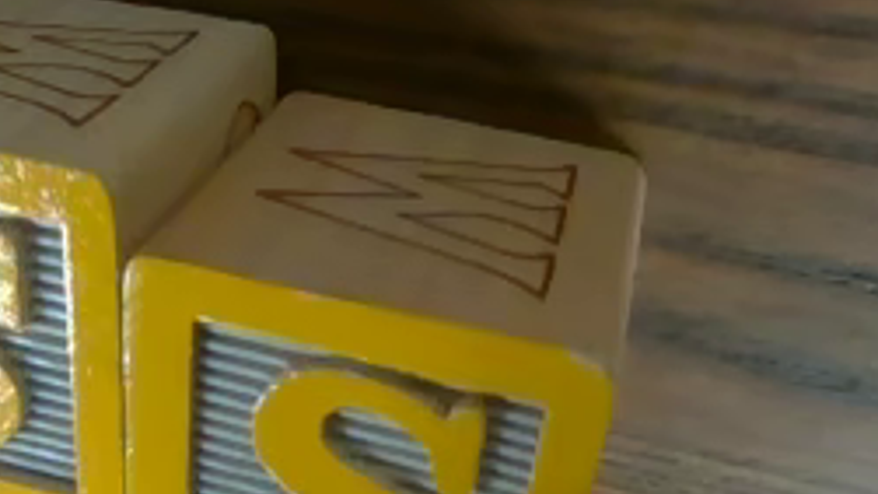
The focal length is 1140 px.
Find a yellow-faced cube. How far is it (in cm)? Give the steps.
Location: (379, 296)
Opposite edges: (130, 345), (604, 438)
Apparent size = √((604 − 130)² + (438 − 345)²) = 483 px
Real size ≈ 3.0 cm
Distance from the camera = focal length × real size ÷ apparent size = 1140 × 3.0 ÷ 483 = 7.1 cm
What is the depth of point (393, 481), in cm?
7.4
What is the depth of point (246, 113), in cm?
8.8
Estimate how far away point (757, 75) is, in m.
0.085
